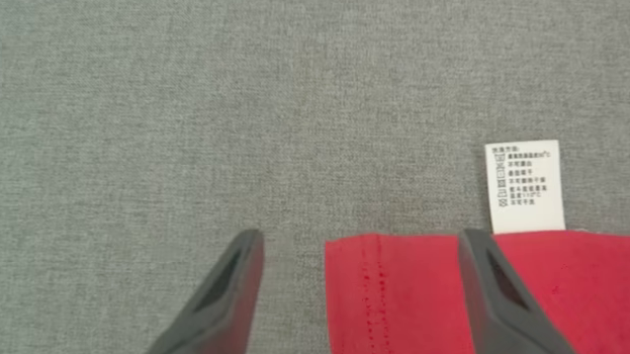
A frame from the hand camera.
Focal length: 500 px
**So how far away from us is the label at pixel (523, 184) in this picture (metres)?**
About 0.165 metres from the camera.

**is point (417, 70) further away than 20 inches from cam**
nope

